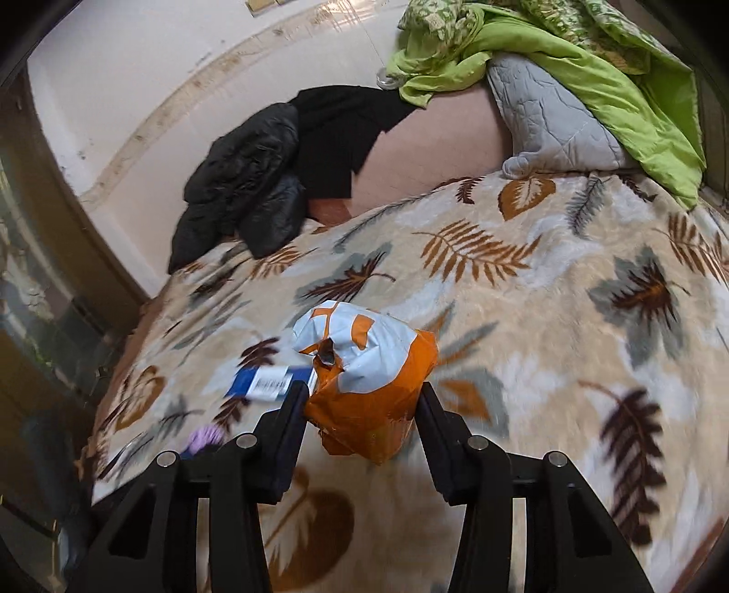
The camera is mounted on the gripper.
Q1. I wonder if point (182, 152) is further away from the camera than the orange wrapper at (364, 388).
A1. yep

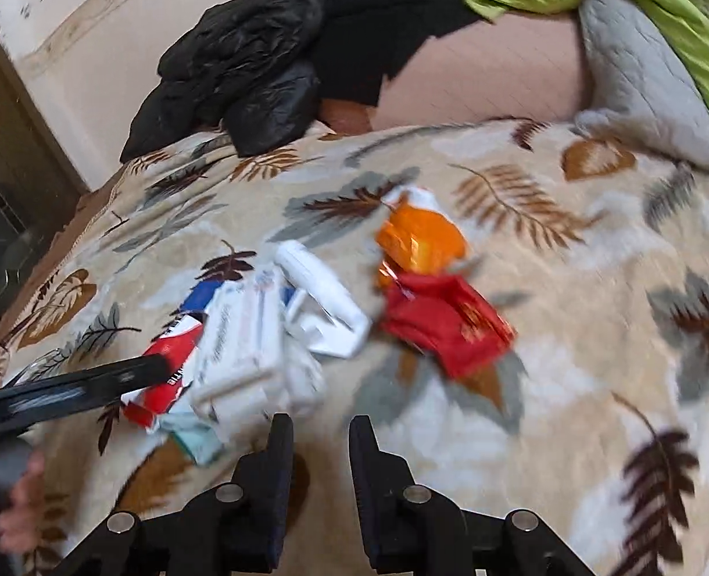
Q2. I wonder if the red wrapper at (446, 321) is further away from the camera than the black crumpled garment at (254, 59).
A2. nope

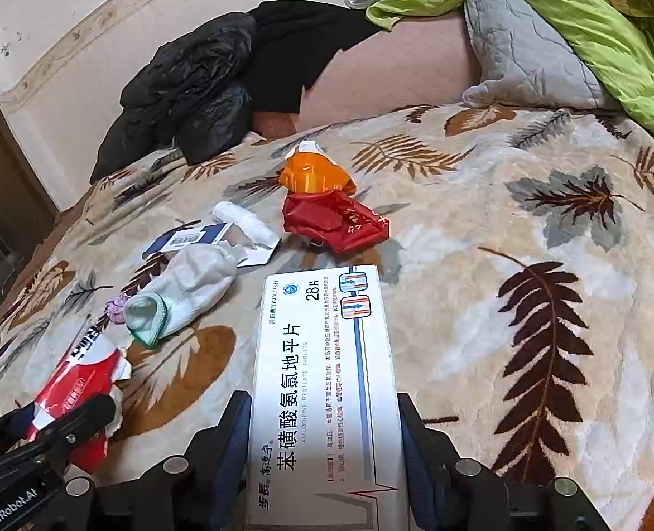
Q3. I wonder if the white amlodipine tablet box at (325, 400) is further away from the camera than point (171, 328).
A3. nope

